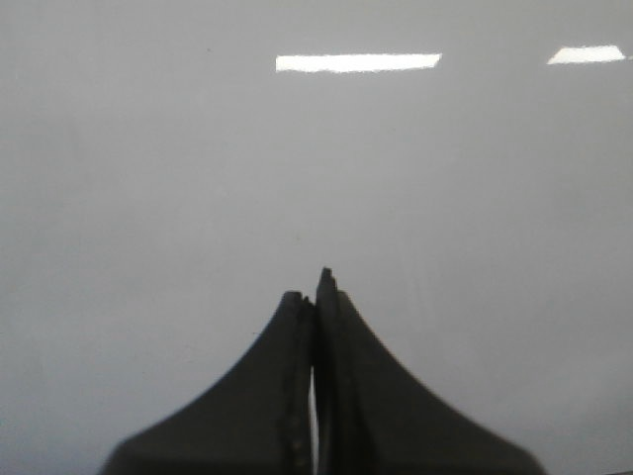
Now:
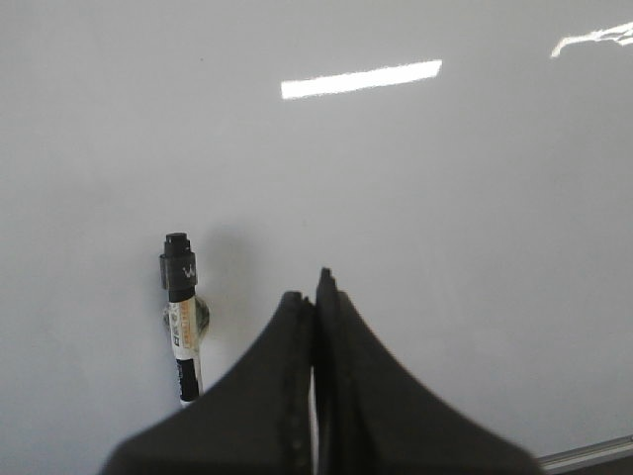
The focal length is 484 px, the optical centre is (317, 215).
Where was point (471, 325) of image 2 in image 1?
[457, 353]
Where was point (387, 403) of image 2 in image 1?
on the gripper
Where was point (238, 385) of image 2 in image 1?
on the gripper
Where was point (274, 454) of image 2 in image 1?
on the gripper
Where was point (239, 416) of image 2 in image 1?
on the gripper
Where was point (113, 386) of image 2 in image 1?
[76, 380]
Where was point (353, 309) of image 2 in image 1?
on the gripper
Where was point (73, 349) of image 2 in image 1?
[37, 338]
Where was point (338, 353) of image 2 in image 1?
on the gripper
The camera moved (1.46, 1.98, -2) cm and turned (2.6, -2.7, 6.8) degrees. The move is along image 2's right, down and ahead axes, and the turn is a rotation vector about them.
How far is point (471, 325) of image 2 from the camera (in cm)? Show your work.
In image 1: (457, 353)
Lens distortion: small
Without the rotation = (457, 353) rotated by (-2.6, 2.7, -6.8) degrees = (501, 360)
Disparity in y = 360 - 325 = 35 px
Pixels from centre = 360 - 215 = 145 px
Depth = (focal length * move down - pixels from centre * move ahead) / disparity = (484 * 1.98 - 145 * (-2)) / 35 = (958.32 - (-290)) / 35 = 1248.32 / 35 = 35.7 cm
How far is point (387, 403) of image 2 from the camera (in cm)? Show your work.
In image 1: it moves with the camera, so can't triangulate
Depth ≈ 7.2 cm
